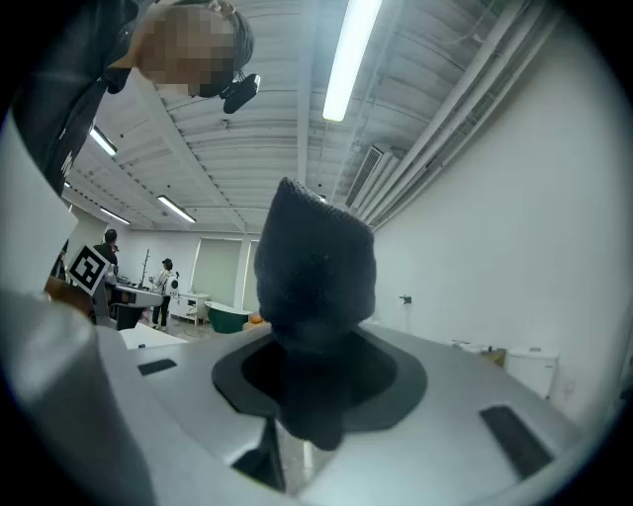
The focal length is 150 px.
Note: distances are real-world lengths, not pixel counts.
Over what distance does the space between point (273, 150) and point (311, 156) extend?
1.624 ft

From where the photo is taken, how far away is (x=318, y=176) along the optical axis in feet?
6.98

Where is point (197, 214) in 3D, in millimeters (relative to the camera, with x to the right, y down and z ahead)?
(-3235, -898, 3174)

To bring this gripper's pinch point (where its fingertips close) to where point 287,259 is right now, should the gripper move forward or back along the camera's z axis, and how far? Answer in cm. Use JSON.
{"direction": "back", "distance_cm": 3.8}

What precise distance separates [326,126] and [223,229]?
388.3cm

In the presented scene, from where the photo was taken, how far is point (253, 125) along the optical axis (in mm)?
1299

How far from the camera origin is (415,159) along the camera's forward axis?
1.40 m

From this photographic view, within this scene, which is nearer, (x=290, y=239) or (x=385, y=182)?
(x=290, y=239)

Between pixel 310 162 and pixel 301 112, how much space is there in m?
0.80

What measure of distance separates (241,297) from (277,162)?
3.38 metres

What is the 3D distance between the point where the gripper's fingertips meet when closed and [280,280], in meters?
0.06

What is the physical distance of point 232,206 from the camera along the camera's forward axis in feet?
9.55

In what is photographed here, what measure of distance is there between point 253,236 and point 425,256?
4.08 meters

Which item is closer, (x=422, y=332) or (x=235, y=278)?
(x=422, y=332)

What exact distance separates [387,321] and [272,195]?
121.39 inches

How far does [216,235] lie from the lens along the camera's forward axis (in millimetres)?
3868

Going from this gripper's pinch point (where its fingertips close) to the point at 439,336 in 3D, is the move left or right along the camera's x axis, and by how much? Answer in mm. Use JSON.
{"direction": "right", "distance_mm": 1290}

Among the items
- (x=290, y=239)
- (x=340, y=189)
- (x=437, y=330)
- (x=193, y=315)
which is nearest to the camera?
(x=290, y=239)

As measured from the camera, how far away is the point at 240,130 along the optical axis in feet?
4.41

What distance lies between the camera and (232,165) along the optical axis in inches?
73.11

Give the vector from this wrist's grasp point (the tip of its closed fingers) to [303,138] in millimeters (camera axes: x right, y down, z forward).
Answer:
(-194, -1229, 1265)

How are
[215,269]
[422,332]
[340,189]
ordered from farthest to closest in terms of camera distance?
[215,269], [340,189], [422,332]

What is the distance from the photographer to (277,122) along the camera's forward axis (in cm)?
129.6

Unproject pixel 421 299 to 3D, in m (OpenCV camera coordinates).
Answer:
(1.257, 0.638, 1.634)

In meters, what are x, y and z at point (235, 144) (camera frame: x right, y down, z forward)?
(-1.095, -1.333, 1.518)

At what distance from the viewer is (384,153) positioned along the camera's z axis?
1.41 m

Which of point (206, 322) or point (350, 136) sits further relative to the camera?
point (206, 322)
